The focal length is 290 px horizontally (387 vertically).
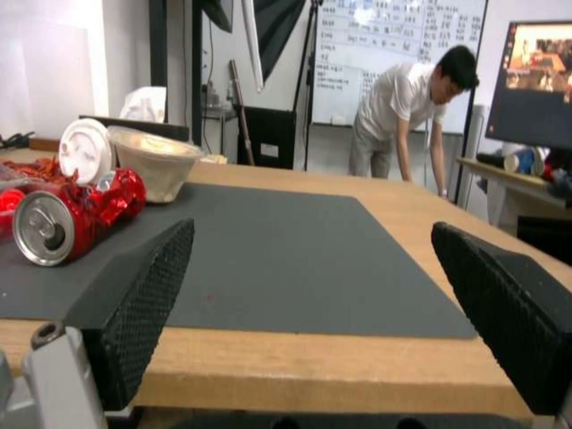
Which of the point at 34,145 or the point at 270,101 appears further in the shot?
the point at 270,101

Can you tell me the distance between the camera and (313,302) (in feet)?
0.86

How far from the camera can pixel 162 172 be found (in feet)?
1.35

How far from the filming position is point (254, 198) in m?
0.53

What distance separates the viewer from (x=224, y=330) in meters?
0.22

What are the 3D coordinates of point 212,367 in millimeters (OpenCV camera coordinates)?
(-49, 75, 188)

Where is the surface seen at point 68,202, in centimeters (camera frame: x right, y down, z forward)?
(-21.3, -1.0, 27.8)

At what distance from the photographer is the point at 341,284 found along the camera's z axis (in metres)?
0.29

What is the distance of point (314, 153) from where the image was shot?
2912 mm

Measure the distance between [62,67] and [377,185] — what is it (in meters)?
0.83

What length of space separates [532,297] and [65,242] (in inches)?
13.51

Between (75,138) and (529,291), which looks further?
(75,138)

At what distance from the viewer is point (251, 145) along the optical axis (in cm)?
278.7

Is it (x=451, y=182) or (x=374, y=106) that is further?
(x=451, y=182)

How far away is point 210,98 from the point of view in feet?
6.04

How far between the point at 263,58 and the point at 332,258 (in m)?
1.08

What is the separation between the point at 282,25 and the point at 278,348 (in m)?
1.29
